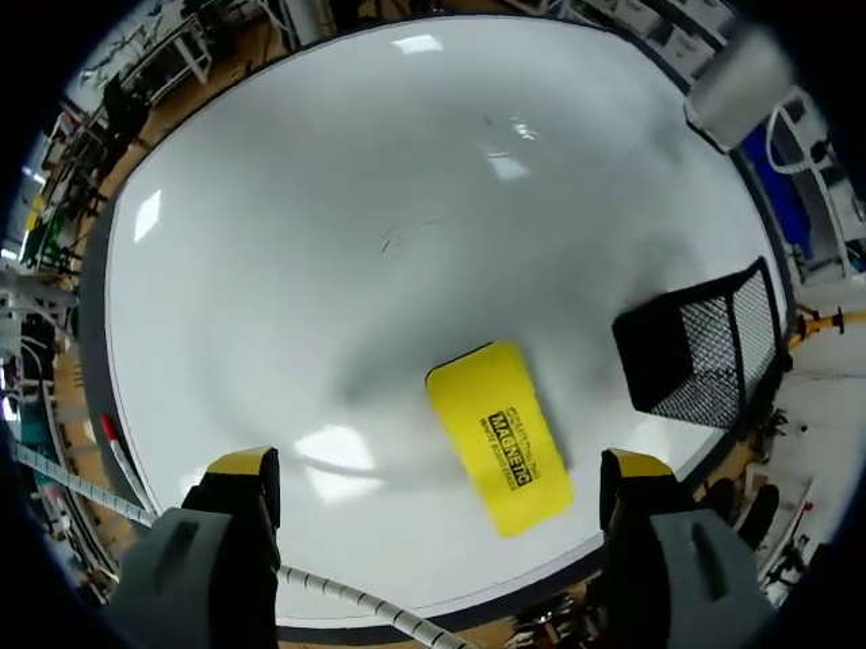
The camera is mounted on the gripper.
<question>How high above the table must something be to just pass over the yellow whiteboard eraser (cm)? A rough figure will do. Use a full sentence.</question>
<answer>Measured up from the table, the highest point of the yellow whiteboard eraser is at 3 cm.</answer>
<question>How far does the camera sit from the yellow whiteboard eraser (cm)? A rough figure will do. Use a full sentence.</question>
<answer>From the viewpoint of this photo, the yellow whiteboard eraser is 14 cm away.</answer>
